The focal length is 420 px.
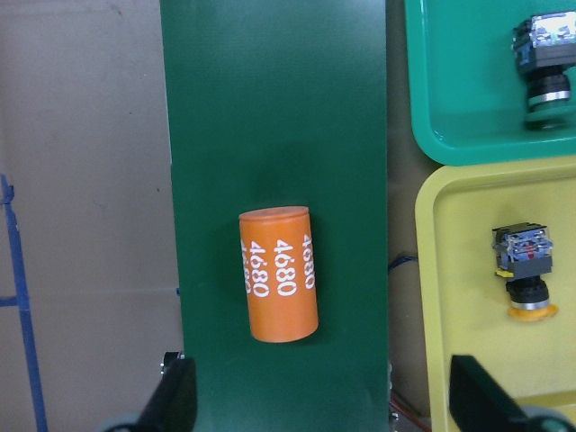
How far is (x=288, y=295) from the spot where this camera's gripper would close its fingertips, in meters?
0.099

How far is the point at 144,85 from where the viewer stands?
1.132 feet

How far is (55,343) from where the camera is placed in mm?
375

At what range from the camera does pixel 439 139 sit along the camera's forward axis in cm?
32.5

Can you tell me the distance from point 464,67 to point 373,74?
0.372 ft

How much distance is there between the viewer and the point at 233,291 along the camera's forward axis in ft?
0.973

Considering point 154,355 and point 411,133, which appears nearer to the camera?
point 411,133

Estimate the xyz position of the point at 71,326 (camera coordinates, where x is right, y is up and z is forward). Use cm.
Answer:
(-19.9, -10.2, 37.3)

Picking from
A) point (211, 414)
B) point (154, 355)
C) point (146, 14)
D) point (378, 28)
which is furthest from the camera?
point (154, 355)

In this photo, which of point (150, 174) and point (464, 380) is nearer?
point (464, 380)

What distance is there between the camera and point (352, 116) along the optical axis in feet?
0.921

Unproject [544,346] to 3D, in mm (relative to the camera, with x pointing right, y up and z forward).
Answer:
(230, -122, 378)

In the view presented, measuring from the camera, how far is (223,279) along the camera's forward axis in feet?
0.969

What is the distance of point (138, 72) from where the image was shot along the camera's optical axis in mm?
344

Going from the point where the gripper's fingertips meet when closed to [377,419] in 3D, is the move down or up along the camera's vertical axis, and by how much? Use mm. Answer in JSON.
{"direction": "down", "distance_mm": 95}

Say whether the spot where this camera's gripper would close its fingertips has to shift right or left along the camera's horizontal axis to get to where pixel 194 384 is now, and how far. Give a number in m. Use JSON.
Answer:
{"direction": "left", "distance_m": 0.045}

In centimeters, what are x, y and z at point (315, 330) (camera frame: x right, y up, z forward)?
(1.5, -7.8, 27.4)

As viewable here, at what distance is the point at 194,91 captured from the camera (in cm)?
27.6

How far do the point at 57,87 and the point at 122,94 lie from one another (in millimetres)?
55

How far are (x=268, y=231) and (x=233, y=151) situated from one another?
2.65 inches

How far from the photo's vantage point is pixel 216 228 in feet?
0.951

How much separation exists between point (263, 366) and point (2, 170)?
276 mm

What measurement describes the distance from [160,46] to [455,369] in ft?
1.053

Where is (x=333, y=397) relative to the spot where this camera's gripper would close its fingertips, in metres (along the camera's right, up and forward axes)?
(0.019, -0.077, 0.149)

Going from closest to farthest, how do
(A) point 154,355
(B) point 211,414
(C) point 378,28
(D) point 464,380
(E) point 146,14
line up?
(D) point 464,380
(C) point 378,28
(B) point 211,414
(E) point 146,14
(A) point 154,355

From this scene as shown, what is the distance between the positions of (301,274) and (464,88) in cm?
21.4

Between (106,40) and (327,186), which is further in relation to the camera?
(106,40)
